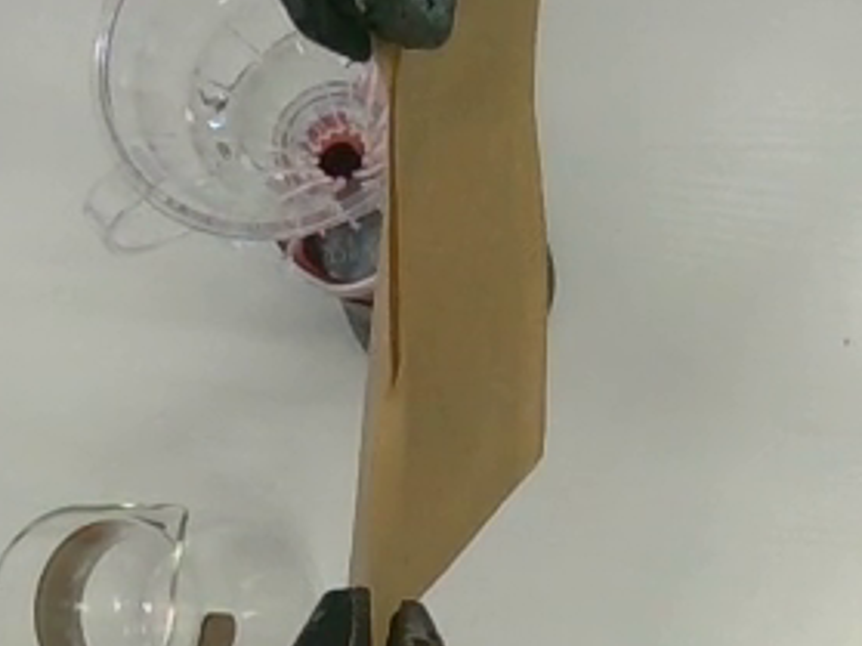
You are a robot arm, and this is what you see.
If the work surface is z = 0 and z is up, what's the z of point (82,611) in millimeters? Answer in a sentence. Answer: Its height is 79 mm.
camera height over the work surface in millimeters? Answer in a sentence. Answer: The camera is at 497 mm.
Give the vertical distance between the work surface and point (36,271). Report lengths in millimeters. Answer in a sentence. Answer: It's 0 mm up.
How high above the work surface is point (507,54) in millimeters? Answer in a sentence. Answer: It's 364 mm up.
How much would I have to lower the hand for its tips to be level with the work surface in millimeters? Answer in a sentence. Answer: I'd estimate 353 mm.
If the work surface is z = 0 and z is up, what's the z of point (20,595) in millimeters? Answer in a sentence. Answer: Its height is 118 mm.
